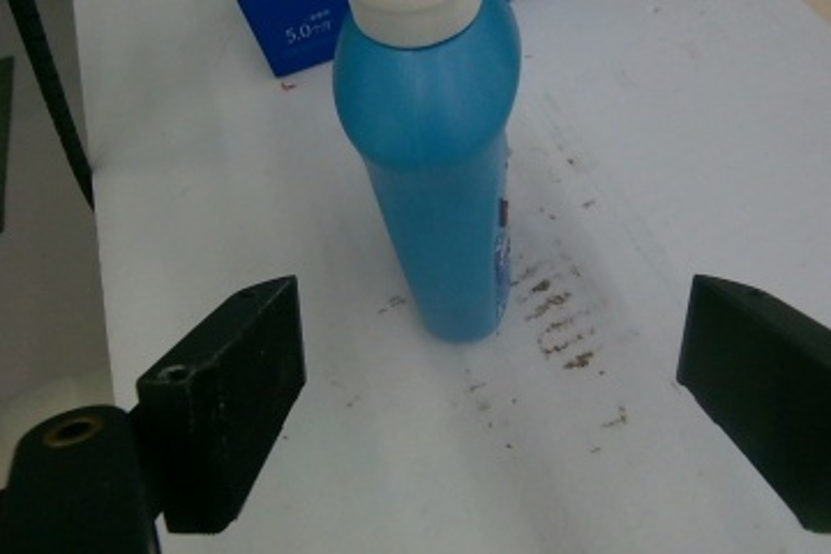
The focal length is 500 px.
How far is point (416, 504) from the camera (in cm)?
23.7
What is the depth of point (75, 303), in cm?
104.8
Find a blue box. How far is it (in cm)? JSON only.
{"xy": [294, 26], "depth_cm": 32.8}
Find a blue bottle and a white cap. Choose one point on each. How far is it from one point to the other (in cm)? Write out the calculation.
Blue bottle: pixel (425, 61), depth ≈ 11.9 cm
White cap: pixel (409, 24), depth ≈ 11.2 cm
Gap across the image ≈ 0.7 cm
Depth gap = 11.9 - 11.2 = 0.7 cm
Straight-line distance = sqrt(gap across the image^2 + depth gap^2) = sqrt(0.7^2 + 0.7^2) = 1.0 cm
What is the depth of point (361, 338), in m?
0.27
